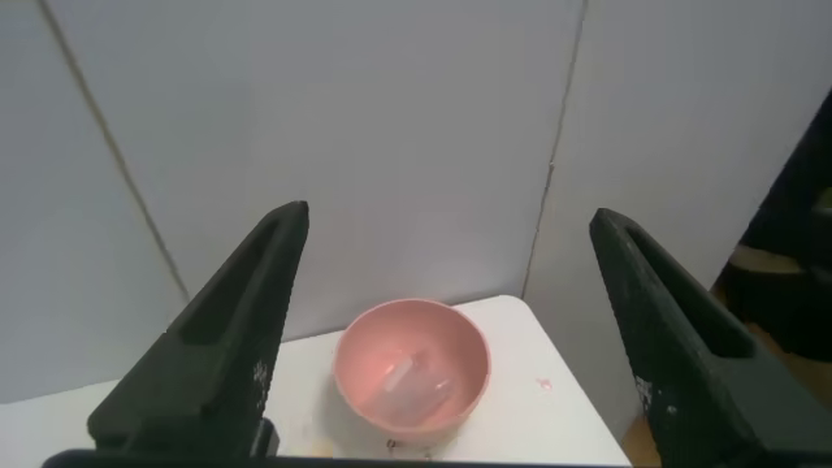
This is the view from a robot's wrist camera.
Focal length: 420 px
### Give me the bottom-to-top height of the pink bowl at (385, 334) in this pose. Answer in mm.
71 millimeters

